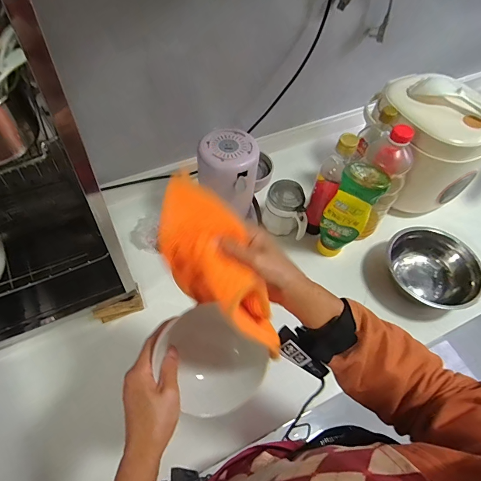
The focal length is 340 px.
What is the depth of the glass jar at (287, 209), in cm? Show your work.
Edge pixels: (284, 179), (284, 236)
Actual span ≈ 12.4 cm
Span in the image = 236 - 179 = 57 px
Depth = focal length * actual span / span in the image = 340 * 12.4 / 57 = 74.0 cm
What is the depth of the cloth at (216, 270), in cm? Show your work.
Edge pixels: (173, 174), (273, 358)
Actual span ≈ 21.9 cm
Span in the image = sqrt((273 - 173)^2 + (358 - 174)^2) = 209 px
Depth = focal length * actual span / span in the image = 340 * 21.9 / 209 = 35.6 cm
